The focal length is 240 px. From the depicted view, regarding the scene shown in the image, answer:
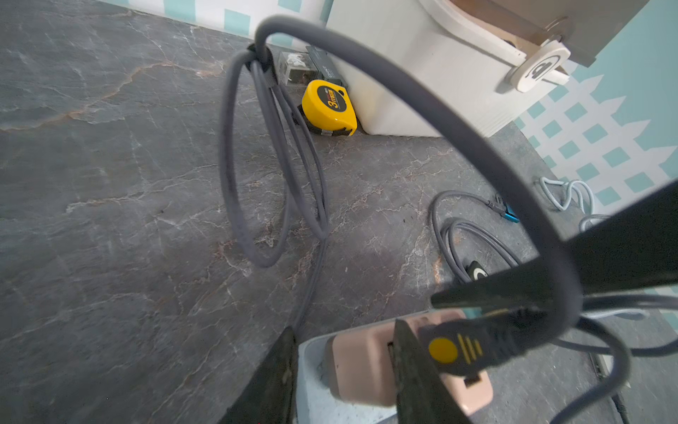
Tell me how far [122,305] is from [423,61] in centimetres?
26.5

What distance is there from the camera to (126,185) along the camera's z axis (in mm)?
149

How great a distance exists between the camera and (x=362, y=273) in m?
0.195

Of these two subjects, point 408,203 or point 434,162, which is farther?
point 434,162

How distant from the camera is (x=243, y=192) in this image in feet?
0.597

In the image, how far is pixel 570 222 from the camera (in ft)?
1.486

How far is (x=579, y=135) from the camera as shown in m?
0.542

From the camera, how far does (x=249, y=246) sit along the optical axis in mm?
161

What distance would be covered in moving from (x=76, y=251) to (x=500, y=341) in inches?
7.82

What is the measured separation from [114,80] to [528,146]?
0.717 metres

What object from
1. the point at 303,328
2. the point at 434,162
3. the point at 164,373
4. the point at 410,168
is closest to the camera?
the point at 164,373

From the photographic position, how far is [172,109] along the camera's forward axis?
189 mm

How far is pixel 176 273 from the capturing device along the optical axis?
13.9 centimetres

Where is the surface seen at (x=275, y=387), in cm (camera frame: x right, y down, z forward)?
(-2.0, 5.0, 7.0)

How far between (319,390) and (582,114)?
29.42 inches

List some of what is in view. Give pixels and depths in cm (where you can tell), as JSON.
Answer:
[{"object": "pink block-shaped charger", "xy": [361, 367], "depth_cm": 9.8}, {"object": "white ring", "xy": [476, 272]}]

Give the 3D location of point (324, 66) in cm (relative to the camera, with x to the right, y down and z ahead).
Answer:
(-2.1, -15.3, 27.9)

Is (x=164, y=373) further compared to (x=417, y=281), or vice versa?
(x=417, y=281)
